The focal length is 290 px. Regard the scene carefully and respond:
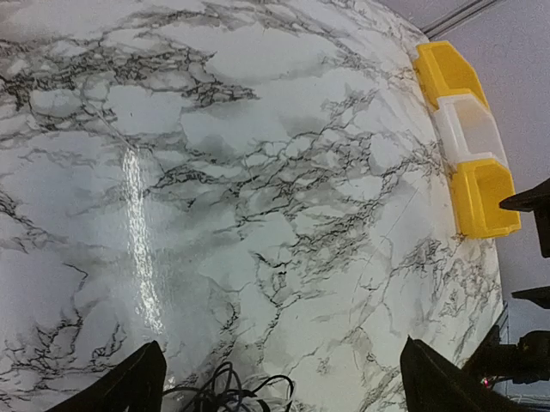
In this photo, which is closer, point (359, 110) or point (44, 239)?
point (44, 239)

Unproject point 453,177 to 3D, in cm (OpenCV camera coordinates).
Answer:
(28.5, -5.7, 41.8)

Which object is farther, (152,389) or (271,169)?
(271,169)

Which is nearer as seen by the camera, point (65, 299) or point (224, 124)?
point (65, 299)

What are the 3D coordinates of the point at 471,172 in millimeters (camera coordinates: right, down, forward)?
(299, -62, 385)

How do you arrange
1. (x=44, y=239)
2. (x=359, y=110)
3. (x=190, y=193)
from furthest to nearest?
(x=359, y=110) > (x=190, y=193) > (x=44, y=239)

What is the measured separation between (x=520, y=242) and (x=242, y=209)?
2.150ft

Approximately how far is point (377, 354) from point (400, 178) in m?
0.20

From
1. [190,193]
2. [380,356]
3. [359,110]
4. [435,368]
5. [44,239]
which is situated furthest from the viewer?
[359,110]

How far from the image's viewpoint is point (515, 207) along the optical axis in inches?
7.91

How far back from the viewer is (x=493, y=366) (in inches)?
14.49

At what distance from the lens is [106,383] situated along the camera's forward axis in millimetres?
62

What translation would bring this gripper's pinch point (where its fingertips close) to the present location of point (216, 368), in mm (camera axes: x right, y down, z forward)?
(-44, 52, 79)

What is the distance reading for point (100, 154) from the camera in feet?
0.53

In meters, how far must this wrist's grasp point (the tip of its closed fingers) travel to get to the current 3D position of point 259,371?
0.11

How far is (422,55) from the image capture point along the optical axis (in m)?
0.43

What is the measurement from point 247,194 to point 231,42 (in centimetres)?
14.8

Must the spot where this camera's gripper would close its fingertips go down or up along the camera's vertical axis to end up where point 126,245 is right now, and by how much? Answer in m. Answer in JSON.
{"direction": "up", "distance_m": 0.033}

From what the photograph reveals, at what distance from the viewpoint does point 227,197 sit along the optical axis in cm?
20.4

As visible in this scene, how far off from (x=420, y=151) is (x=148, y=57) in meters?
0.36

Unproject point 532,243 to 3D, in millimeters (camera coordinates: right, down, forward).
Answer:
(572, 72, 484)

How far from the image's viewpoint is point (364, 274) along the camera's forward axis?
0.26 meters

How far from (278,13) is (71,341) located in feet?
1.19

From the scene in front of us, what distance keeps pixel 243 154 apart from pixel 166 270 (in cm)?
10.4

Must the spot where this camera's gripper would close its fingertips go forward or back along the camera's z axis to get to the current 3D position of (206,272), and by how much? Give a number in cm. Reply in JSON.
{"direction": "forward", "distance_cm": 9.2}

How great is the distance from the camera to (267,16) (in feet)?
0.89

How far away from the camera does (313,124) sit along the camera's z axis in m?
0.27
